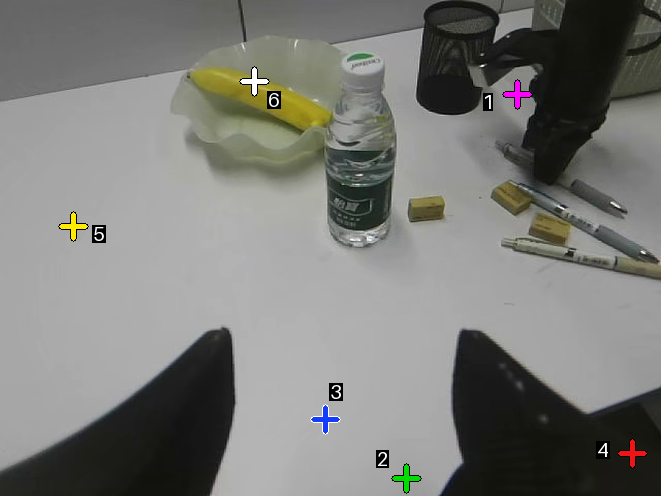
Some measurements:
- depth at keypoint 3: 14.1 inches
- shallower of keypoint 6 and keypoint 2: keypoint 2
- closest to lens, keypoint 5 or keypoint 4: keypoint 4
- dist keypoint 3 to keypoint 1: 18.3 inches
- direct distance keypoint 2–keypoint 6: 17.1 inches
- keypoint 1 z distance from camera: 24.7 inches
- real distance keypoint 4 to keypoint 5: 20.0 inches
